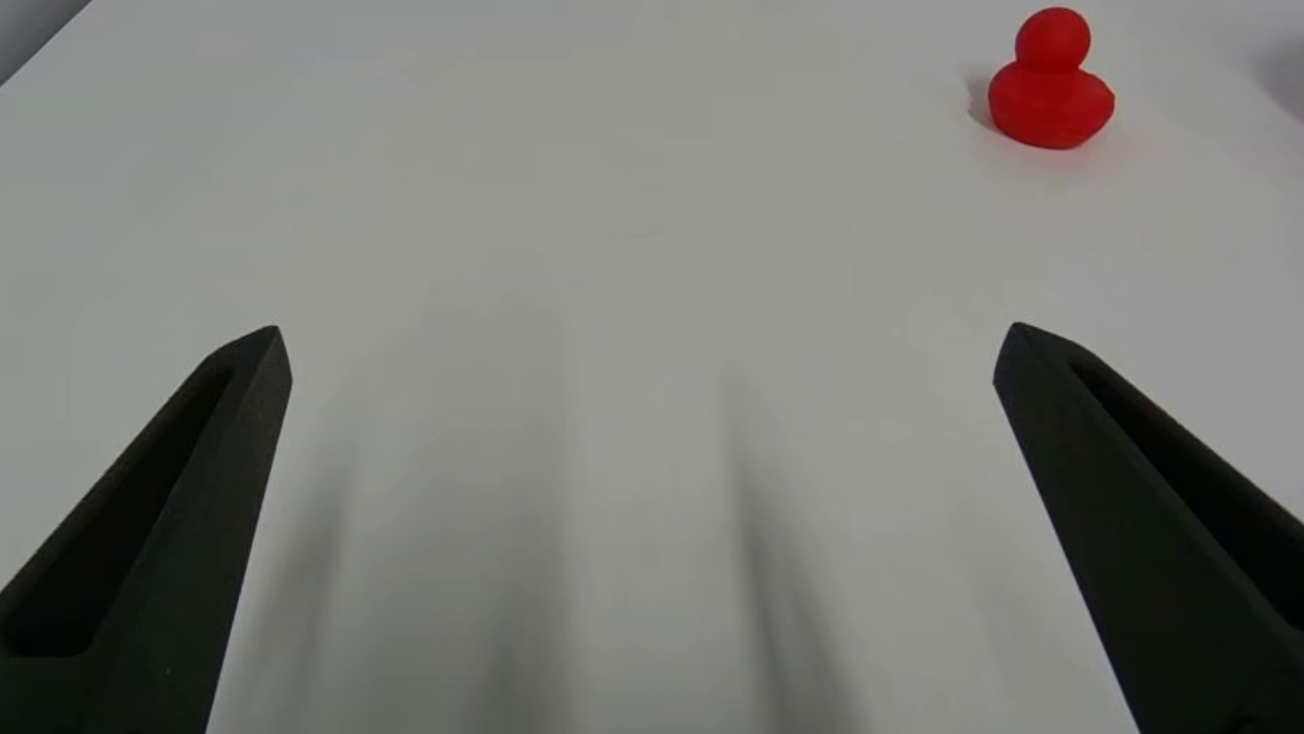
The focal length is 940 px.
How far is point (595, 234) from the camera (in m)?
0.326
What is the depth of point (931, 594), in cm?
21.6
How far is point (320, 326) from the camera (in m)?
0.289
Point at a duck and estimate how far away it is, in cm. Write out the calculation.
Position in the image: (1049, 86)
Endpoints: (1014, 58), (1113, 114)
Size in the image = √((1113 − 1014)² + (114 − 58)²) = 114 px
Actual size ≈ 4.3 cm
Depth = focal length × actual size ÷ size in the image = 940 × 4.3 ÷ 114 = 35.5 cm
